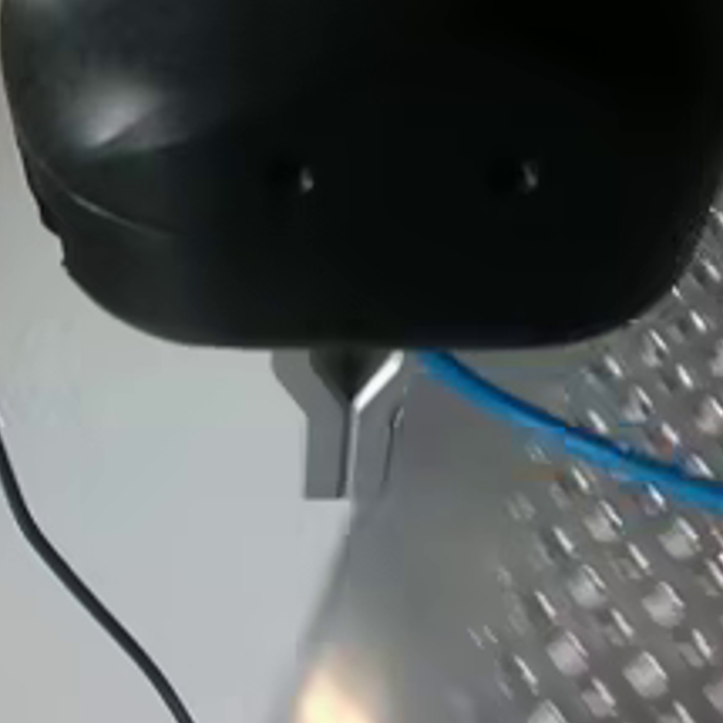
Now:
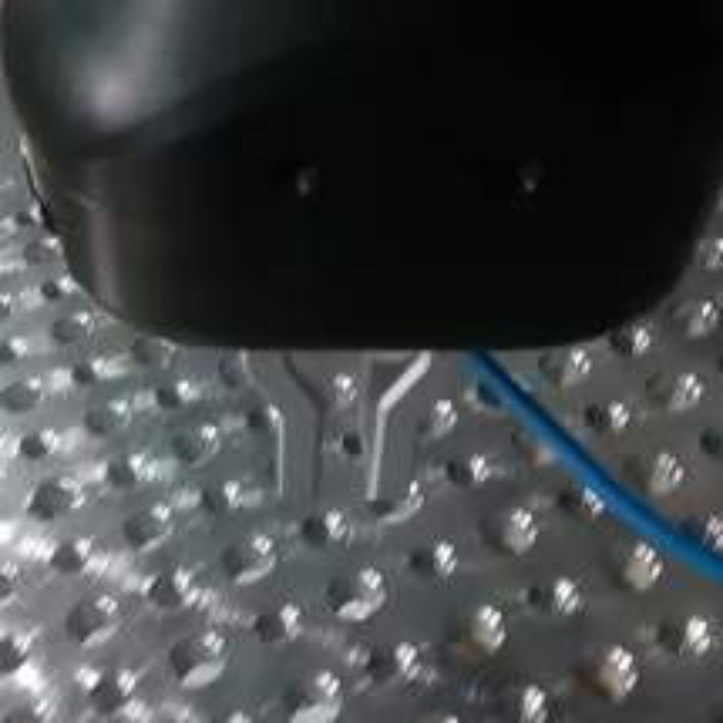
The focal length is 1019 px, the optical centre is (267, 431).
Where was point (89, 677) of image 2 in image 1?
out of view
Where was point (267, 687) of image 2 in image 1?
out of view
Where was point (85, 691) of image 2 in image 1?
out of view
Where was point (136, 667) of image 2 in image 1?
out of view
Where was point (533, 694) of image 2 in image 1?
out of view
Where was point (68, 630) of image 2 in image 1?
out of view
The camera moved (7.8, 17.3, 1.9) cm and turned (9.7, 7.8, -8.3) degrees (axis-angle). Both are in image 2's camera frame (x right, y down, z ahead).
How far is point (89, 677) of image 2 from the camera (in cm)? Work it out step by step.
Same point in image 1: out of view, so can't triangulate
Estimated depth ≈ 16.7 cm
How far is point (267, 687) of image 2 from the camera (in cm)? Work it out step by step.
Same point in image 1: out of view, so can't triangulate
Estimated depth ≈ 16.3 cm
